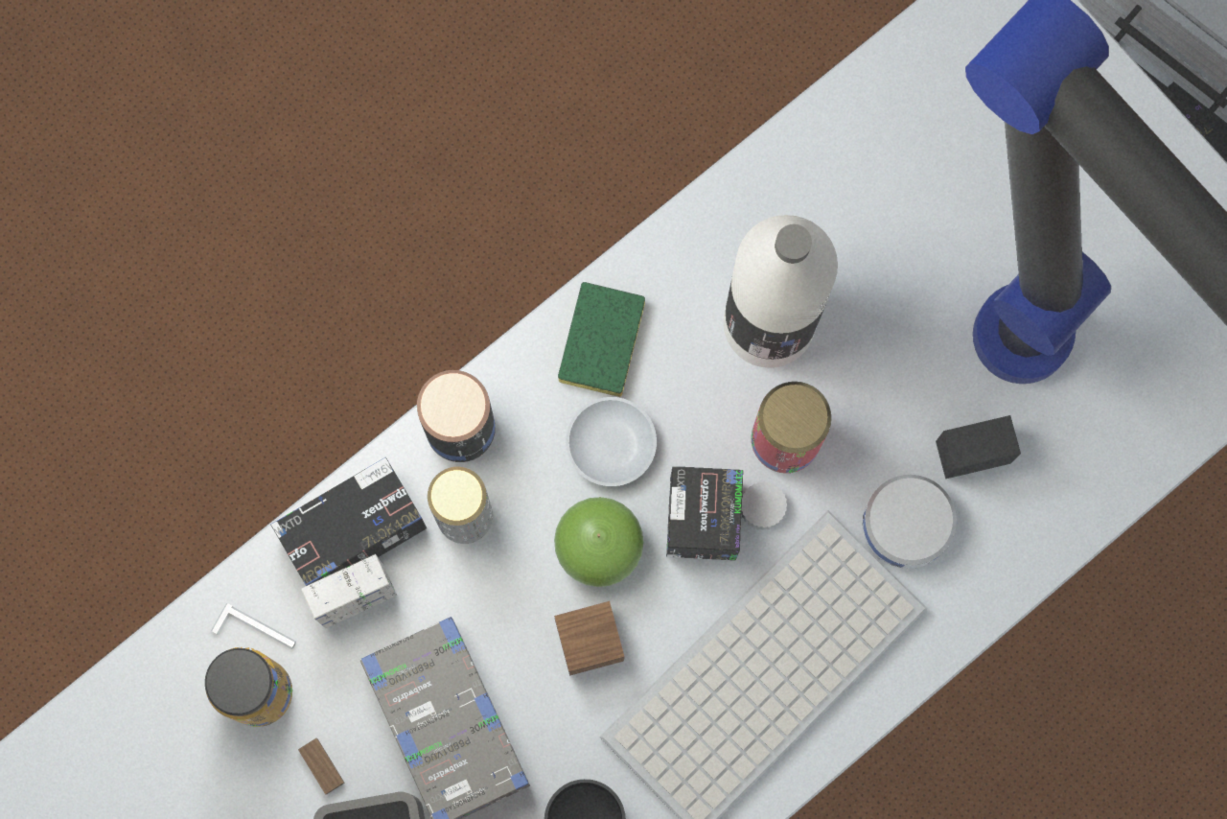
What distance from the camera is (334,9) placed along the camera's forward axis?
11.057ft

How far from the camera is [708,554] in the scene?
229.8cm

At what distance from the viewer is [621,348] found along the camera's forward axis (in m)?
2.342

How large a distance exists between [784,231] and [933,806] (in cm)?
131.6

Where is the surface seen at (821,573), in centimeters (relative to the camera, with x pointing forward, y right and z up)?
(231.2, 19.3, -15.2)

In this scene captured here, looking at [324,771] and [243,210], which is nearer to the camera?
[324,771]

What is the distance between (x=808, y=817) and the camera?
317.4 cm

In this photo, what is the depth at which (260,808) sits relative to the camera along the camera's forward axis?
2286mm

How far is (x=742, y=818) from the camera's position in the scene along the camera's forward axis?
2.287m

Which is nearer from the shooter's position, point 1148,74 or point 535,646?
point 535,646

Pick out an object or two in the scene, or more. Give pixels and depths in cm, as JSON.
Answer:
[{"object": "bottle", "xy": [778, 290], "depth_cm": 211.3}, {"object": "sponge", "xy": [601, 339], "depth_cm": 234.4}]

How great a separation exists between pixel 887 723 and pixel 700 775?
18.2 cm

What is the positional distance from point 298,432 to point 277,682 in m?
1.095

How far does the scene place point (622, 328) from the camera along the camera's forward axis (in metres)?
2.346

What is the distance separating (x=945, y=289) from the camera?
2.379m

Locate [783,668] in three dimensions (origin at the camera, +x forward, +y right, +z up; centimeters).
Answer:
(229.5, 15.7, -24.0)

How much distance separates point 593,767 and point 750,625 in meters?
0.195

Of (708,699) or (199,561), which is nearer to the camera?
(708,699)
